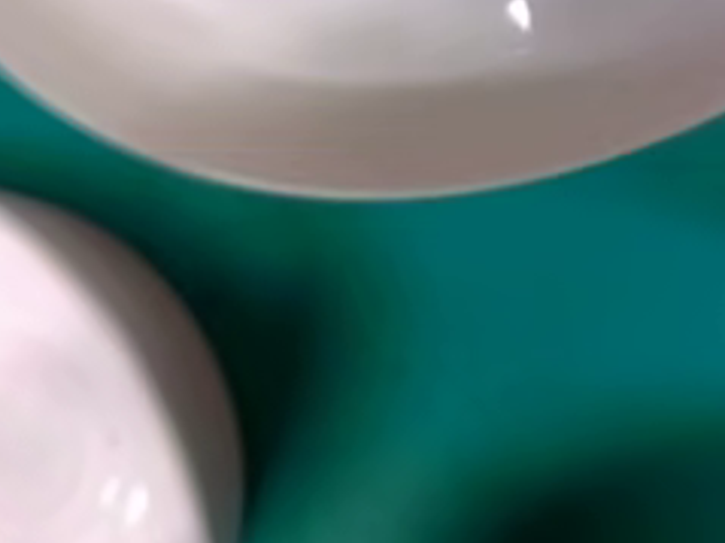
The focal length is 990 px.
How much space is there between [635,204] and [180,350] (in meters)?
0.072

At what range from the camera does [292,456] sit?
17.6cm

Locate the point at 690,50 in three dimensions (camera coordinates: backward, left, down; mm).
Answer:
(-140, -41, -28)

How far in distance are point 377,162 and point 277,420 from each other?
5.3cm

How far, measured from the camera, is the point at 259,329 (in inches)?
6.82

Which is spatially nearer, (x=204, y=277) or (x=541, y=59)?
(x=541, y=59)

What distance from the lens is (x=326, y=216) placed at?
0.167 m

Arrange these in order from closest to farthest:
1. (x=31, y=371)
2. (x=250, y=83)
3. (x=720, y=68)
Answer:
(x=720, y=68) < (x=250, y=83) < (x=31, y=371)

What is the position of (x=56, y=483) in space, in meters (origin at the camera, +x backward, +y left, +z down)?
(-0.183, 0.059, 0.041)

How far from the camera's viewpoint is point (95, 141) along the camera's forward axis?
6.83 inches

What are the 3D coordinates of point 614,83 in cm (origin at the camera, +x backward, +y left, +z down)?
(-14.4, -3.2, -2.5)

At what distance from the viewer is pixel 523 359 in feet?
0.540

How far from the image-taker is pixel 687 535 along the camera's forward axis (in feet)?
0.537

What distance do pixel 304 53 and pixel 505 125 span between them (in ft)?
0.112

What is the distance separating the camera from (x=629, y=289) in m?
0.159

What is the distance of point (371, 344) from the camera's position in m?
0.169

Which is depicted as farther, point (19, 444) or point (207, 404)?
point (19, 444)

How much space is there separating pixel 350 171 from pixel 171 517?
0.076 meters

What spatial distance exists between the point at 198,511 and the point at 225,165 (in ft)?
0.170

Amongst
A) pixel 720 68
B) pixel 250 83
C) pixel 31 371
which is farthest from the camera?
pixel 31 371

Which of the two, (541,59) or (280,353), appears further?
(280,353)

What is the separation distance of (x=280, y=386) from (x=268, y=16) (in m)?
0.063

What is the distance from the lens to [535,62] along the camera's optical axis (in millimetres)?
150
